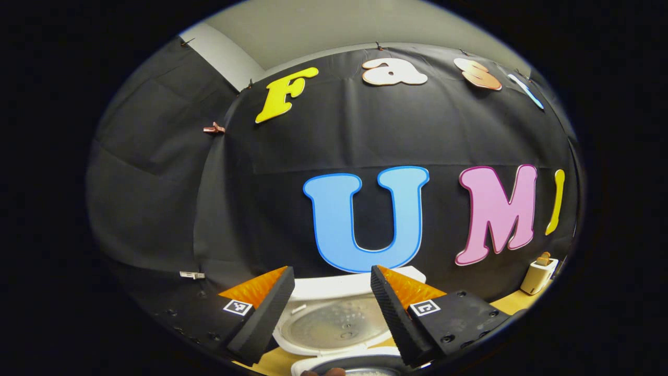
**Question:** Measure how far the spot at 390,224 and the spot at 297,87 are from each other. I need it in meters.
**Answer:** ~0.67 meters

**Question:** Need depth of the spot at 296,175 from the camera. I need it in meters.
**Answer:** ~0.47 meters

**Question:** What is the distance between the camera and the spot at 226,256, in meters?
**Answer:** ~0.49 meters

